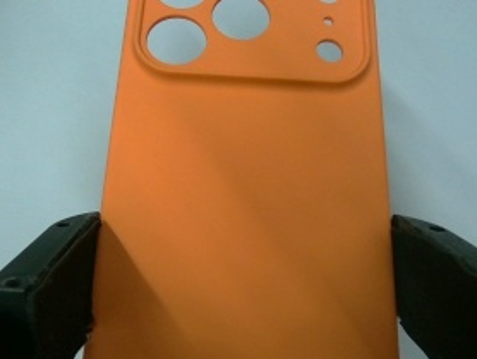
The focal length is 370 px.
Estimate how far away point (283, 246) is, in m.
0.082
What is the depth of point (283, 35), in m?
0.093
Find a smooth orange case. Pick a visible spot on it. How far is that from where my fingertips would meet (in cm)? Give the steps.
Where the fingertips would meet: at (235, 227), depth: about 11.2 cm
Smooth orange case: at (244, 304), depth: about 8.0 cm
Ahead = object depth - fingertip depth = 8.0 - 11.2 = -3.2 cm
Right of the fingertips: about -0.1 cm
Down from the fingertips: about 1.5 cm
Straight-line distance = sqrt(ahead^2 + right^2 + down^2) = sqrt((-3.2)^2 + (-0.1)^2 + 1.5^2) = 3.5 cm
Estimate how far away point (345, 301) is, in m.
0.080
